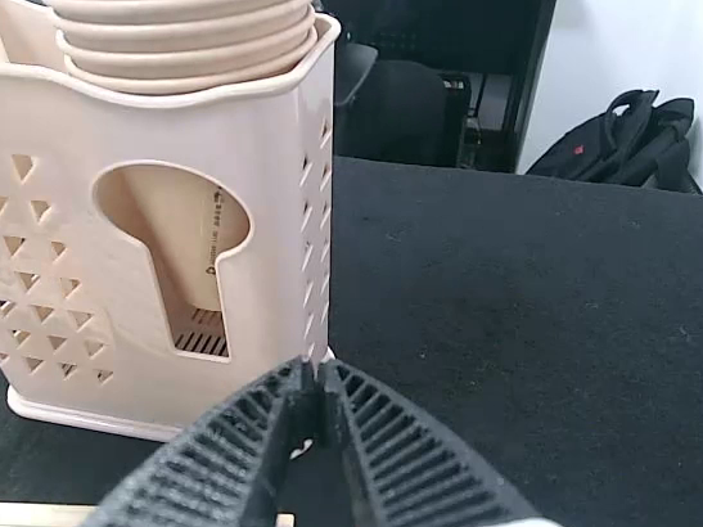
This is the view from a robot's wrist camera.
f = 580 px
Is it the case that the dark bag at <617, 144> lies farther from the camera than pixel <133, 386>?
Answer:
yes
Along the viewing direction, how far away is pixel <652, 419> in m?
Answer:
about 0.255 meters
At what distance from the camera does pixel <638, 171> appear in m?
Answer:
about 1.320 meters
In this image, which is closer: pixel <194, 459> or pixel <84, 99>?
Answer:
pixel <194, 459>
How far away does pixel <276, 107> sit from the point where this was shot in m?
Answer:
about 0.159 meters
